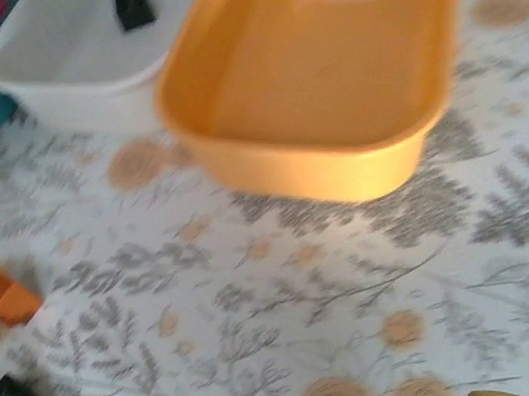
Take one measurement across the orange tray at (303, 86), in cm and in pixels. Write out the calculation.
True span ≈ 16.2 cm
Opposite edges: (178, 36), (452, 62)
Span in pixels = sqrt((452 - 178)^2 + (62 - 36)^2) = 275 px
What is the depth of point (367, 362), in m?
0.258
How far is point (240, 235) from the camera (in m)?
0.317
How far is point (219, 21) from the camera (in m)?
0.358
